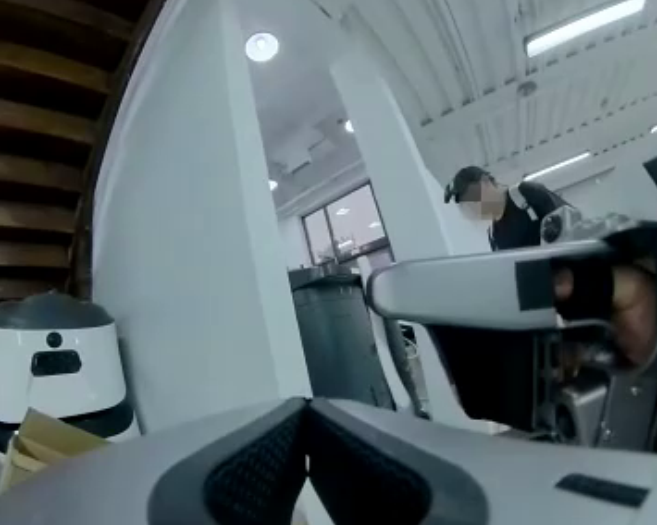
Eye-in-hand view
Measured from the camera, the spot at pixel (295,196) is 236.3 in away.
The distance between the lens and the spot at pixel (520,176) is 157.5 in.
The actual distance between the spot at pixel (520,176) and the spot at pixel (476,267) is close to 201.4 in.
In this image, the depth of the spot at pixel (178,39) is roughly 37.2 in.
The z-distance from the camera to the spot at pixel (324,313) is 35.1 in.
